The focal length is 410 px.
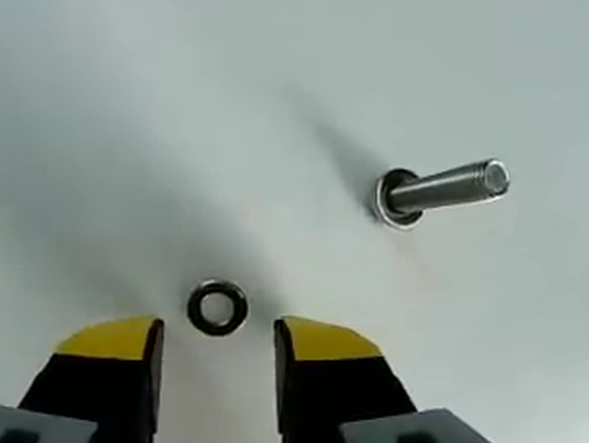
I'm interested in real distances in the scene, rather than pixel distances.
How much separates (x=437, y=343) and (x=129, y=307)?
0.128m

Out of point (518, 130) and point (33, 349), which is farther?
point (518, 130)

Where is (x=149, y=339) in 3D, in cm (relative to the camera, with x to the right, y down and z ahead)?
(-3.5, 3.2, 9.6)

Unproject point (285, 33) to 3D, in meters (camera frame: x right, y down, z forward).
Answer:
(-0.001, -0.074, 0.150)

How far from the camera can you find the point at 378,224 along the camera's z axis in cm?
15.8

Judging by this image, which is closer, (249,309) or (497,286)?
(249,309)

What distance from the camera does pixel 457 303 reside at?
16.9cm

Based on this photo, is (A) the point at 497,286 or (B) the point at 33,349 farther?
(A) the point at 497,286

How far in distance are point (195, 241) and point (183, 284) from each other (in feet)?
0.053

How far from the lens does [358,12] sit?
0.158 meters

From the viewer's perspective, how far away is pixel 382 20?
161 mm

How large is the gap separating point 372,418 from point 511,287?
134 millimetres

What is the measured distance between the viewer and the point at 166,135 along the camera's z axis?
0.454 feet

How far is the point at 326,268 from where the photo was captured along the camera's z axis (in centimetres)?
15.3

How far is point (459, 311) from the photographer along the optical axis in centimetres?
16.9

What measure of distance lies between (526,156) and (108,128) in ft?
0.635

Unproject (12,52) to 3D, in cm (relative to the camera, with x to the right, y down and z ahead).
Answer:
(-11.1, -6.5, 12.2)

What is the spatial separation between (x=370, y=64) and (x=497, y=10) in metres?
0.097

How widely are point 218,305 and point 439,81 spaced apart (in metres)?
0.132

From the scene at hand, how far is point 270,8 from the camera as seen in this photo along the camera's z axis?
0.487ft

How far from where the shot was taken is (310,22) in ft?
0.500
